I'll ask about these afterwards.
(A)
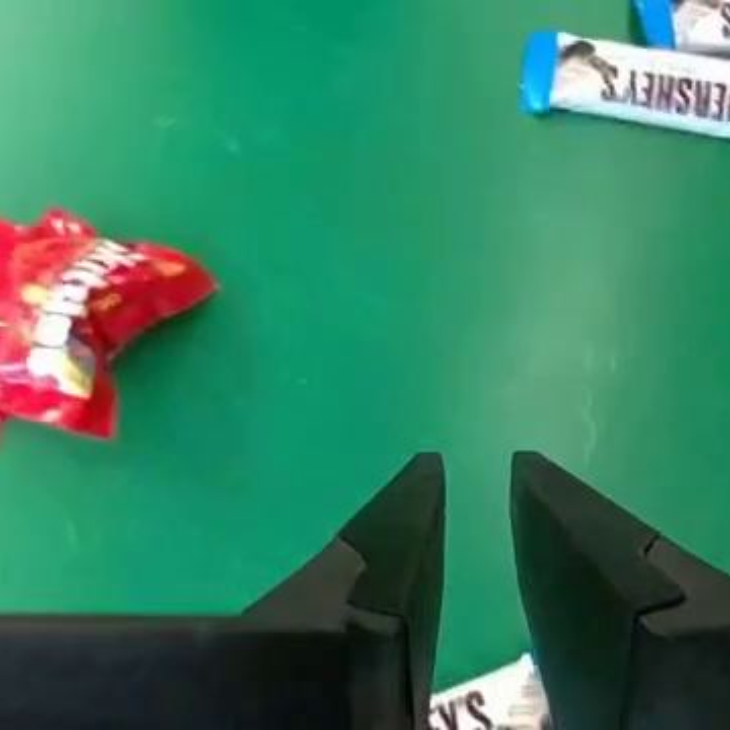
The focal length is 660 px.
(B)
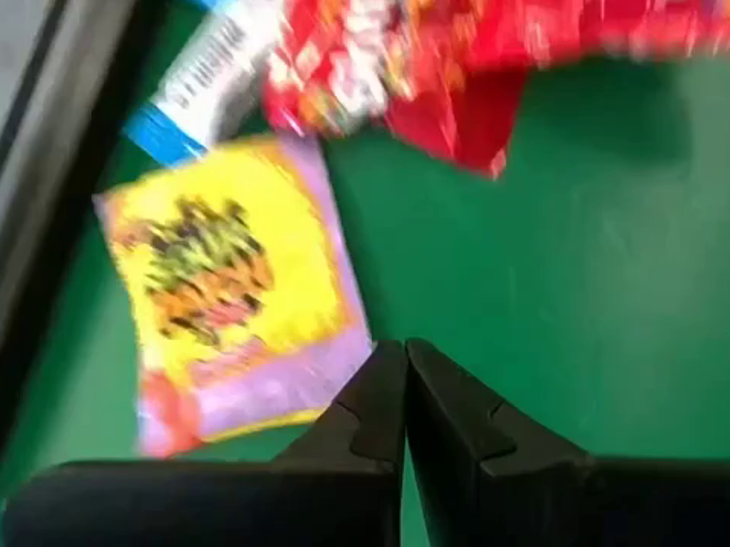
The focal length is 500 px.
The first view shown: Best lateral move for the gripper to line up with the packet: right.
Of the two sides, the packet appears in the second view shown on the left.
